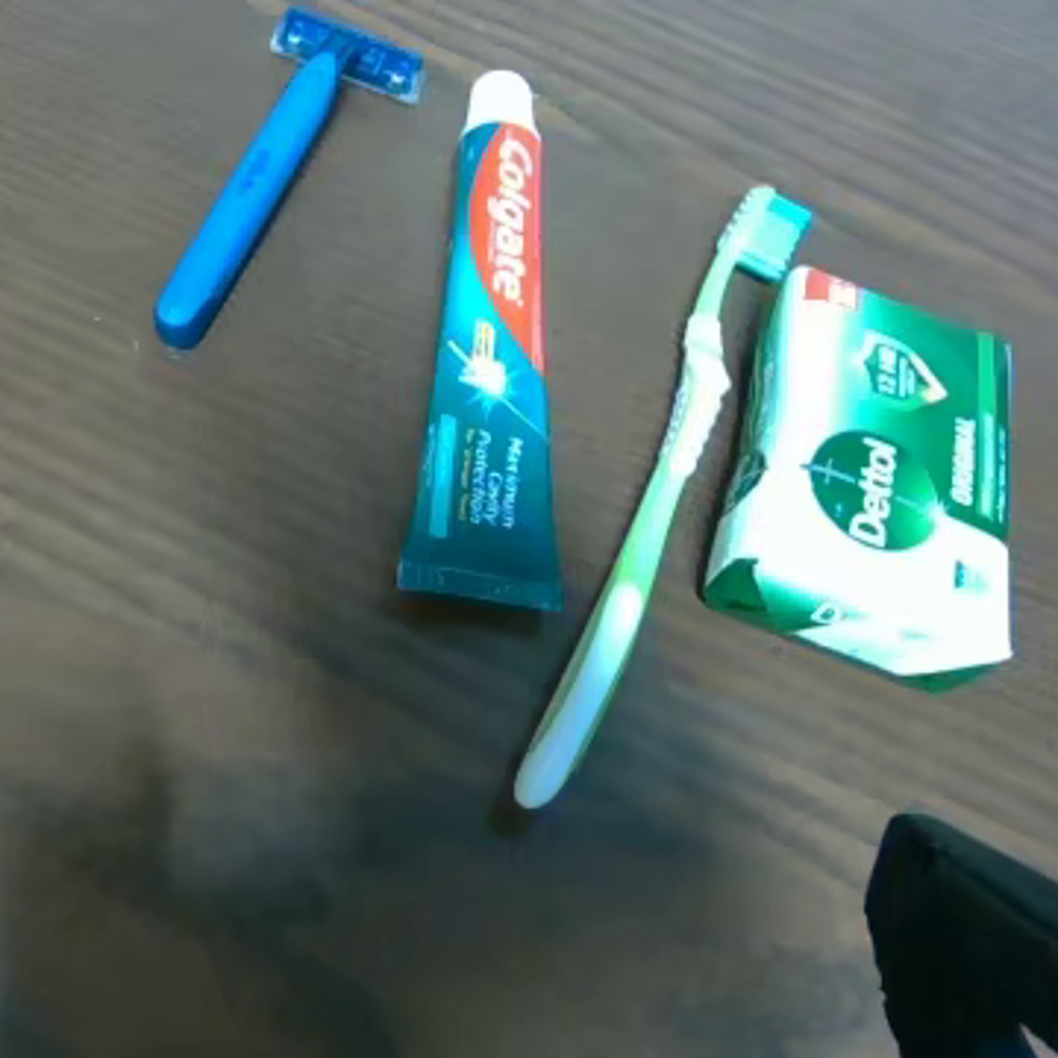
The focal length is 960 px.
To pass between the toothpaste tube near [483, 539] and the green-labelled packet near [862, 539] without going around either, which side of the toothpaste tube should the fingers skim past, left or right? Right
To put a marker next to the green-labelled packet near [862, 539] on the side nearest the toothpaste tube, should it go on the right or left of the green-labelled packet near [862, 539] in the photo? Left
